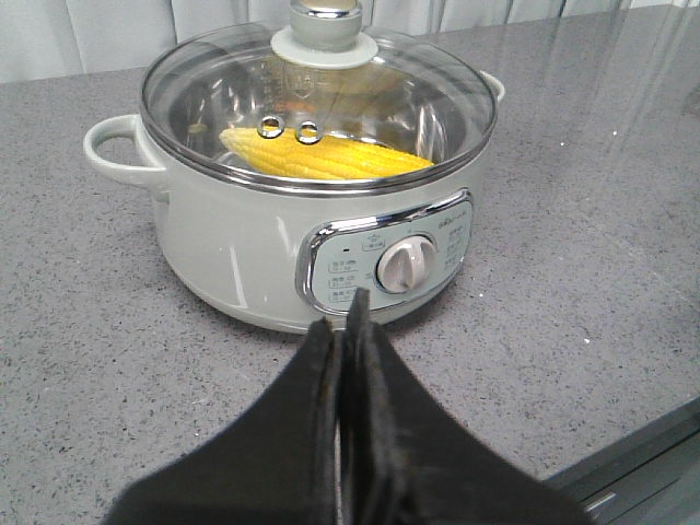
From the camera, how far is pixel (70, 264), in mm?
418 mm from the camera.

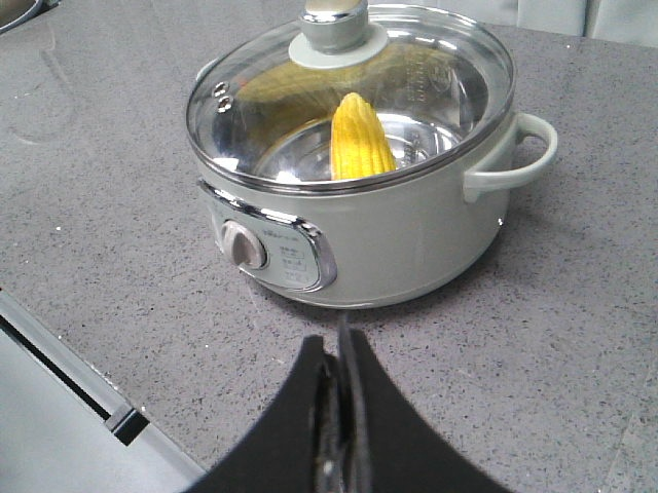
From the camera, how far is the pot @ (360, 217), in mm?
308 mm from the camera.

